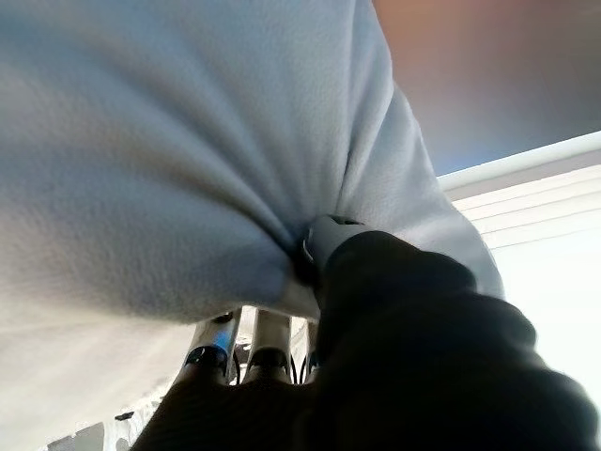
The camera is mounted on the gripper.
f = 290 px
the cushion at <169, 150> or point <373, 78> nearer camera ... the cushion at <169, 150>
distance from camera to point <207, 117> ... 10.2 cm
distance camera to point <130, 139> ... 9.1 cm
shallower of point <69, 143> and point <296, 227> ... point <69, 143>
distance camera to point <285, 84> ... 11.1 cm
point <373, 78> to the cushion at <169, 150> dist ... 8.7 cm
